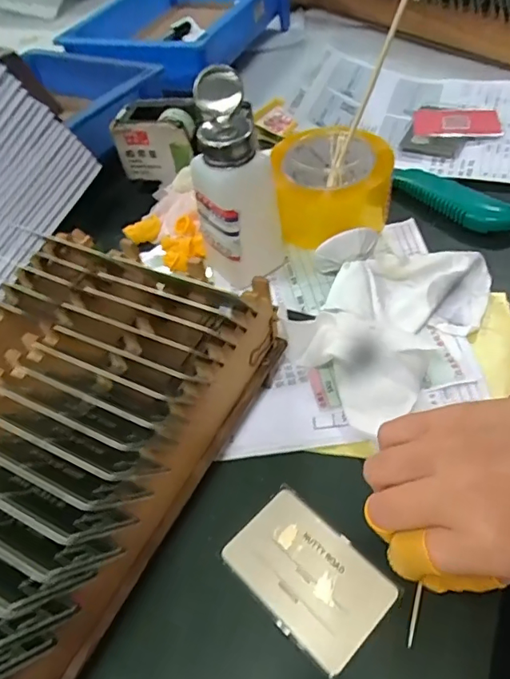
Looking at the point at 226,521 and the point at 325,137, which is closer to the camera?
the point at 226,521

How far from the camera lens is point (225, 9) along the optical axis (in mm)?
700

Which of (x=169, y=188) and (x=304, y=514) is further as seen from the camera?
(x=169, y=188)

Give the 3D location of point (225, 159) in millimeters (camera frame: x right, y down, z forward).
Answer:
(-21, -126, 354)

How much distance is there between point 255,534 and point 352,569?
5.7 cm

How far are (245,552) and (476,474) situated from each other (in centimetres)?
13.8

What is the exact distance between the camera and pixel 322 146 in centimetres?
45.8

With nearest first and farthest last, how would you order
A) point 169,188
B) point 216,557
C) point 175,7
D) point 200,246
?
point 216,557, point 200,246, point 169,188, point 175,7

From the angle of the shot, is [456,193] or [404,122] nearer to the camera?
[456,193]

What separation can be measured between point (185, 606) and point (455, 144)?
1.565 feet

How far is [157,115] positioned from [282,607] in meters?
0.43

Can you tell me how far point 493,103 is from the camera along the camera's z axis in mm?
561

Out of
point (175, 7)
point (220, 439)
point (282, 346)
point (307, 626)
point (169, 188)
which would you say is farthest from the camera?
point (175, 7)

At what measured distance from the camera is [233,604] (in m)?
0.27

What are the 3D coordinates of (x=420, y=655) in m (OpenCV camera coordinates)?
(0.081, 0.155, 0.248)

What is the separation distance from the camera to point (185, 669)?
261mm

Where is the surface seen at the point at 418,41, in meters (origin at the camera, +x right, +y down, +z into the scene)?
(0.211, -0.385, 0.655)

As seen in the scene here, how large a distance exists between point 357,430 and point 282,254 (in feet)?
0.60

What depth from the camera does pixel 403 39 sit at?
65.7 cm

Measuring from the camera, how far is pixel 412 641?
0.25 meters

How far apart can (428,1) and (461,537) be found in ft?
2.12

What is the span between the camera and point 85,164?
45.5cm

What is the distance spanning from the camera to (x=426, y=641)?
0.25m
